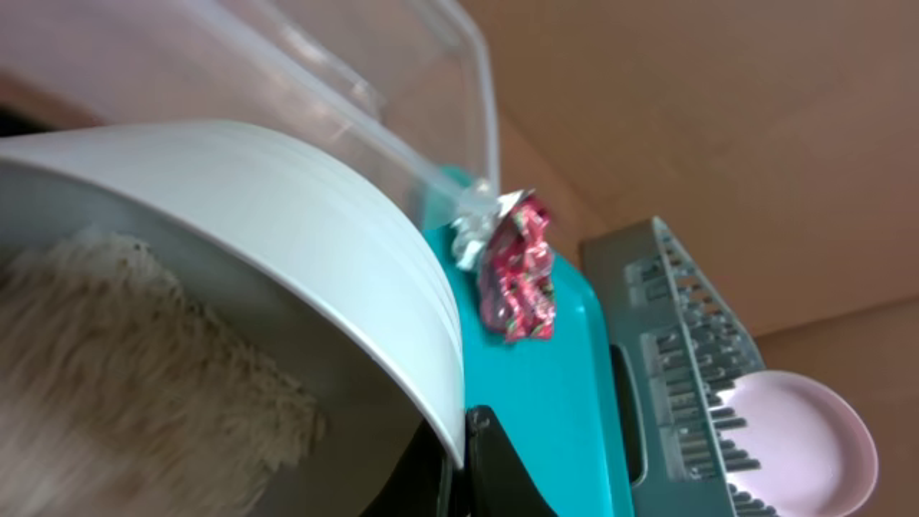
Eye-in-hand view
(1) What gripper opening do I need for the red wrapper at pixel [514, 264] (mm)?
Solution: About 56 mm
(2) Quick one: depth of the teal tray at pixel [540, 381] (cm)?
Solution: About 42.3 cm
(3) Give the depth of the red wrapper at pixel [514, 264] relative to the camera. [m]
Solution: About 0.365 m
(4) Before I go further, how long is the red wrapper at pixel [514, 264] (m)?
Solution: About 0.106 m
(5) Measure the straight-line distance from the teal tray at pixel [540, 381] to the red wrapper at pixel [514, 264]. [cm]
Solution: About 12.5 cm
